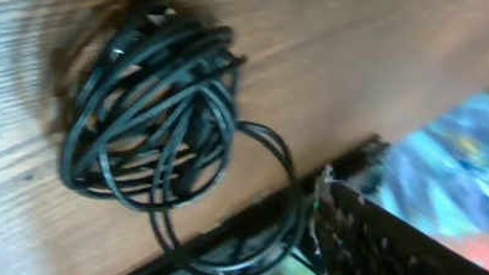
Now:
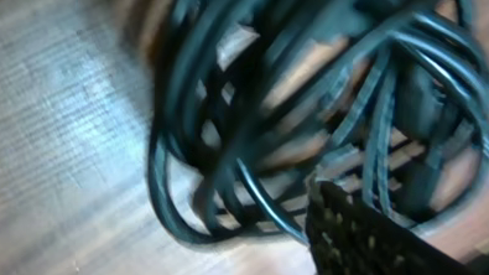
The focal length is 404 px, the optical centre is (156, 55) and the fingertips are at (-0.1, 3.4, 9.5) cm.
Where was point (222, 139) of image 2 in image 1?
[98, 128]
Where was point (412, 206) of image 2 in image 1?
[180, 189]
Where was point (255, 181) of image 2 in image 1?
[107, 158]
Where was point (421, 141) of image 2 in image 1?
[196, 151]
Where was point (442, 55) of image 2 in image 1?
[219, 104]
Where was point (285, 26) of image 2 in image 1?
[152, 69]
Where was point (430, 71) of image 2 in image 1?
[211, 111]
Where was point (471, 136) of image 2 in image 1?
[220, 152]
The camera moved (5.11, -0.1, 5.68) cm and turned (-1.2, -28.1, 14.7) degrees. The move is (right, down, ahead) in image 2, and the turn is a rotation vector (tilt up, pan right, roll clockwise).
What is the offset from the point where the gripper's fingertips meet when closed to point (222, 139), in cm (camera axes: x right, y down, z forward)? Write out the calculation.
Match in image 1: (98, 128)
Lens distortion: small
Corrected for the turn = (98, 128) rotated by (1.2, 28.1, -14.7) degrees = (321, 110)
Shift in x = 321 - 222 = 99 px
Pixels from centre = 321 - 156 = 165 px
Depth = (focal length * move right - pixels from centre * move ahead) / shift = (404 * 5.11 - 165 * 5.68) / 99 = (2064.44 - 937.2) / 99 = 1127.24 / 99 = 11.4 cm
Right of the camera = (x - centre x) * depth / focal length = (222 - 156) * 11.4 / 404 = 1.9 cm
Down from the camera = (y - centre y) * depth / focal length = (139 - 55) * 11.4 / 404 = 2.4 cm
Offset = (right, down, depth) - fingertips = (1.9, 2.4, 11.4) - (-0.1, 3.4, 9.5) = (2.0, -1.0, 1.9) cm
Between the fingers? no
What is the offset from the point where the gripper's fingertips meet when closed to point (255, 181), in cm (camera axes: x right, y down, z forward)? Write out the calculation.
Match in image 1: (107, 158)
Lens distortion: small
Corrected for the turn = (107, 158) rotated by (1.2, 28.1, -14.7) degrees = (340, 140)
Shift in x = 340 - 255 = 85 px
Pixels from centre = 340 - 156 = 184 px
Depth = (focal length * move right - pixels from centre * move ahead) / shift = (404 * 5.11 - 184 * 5.68) / 85 = (2064.44 - 1045.12) / 85 = 1019.32 / 85 = 12.0 cm
Right of the camera = (x - centre x) * depth / focal length = (255 - 156) * 12.0 / 404 = 2.9 cm
Down from the camera = (y - centre y) * depth / focal length = (181 - 55) * 12.0 / 404 = 3.7 cm
Offset = (right, down, depth) - fingertips = (2.9, 3.7, 12.0) - (-0.1, 3.4, 9.5) = (3.0, 0.3, 2.5) cm
Between the fingers? no
